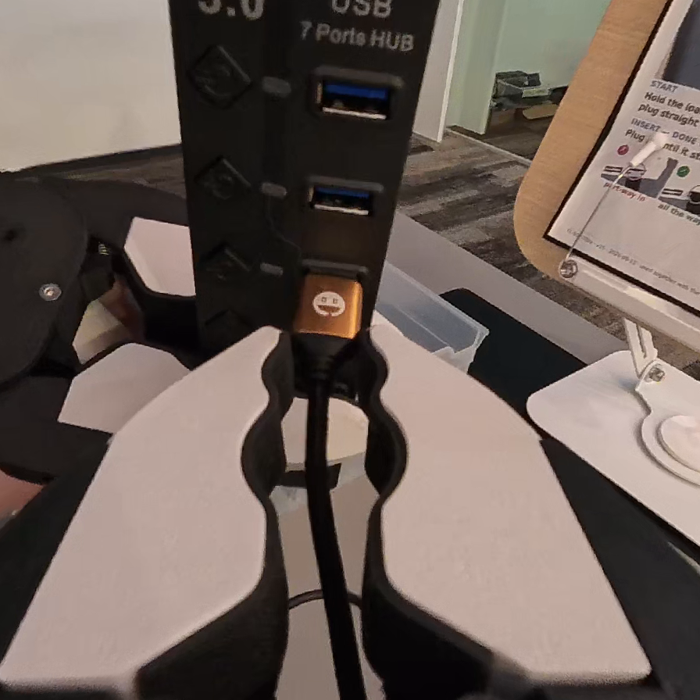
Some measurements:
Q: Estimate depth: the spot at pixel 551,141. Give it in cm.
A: 45.1
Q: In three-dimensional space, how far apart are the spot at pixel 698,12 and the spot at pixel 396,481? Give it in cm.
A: 41.2
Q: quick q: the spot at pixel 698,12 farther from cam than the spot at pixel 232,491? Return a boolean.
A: true
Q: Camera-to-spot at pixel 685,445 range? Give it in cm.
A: 47.9
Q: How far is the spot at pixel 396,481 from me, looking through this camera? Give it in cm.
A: 8.9
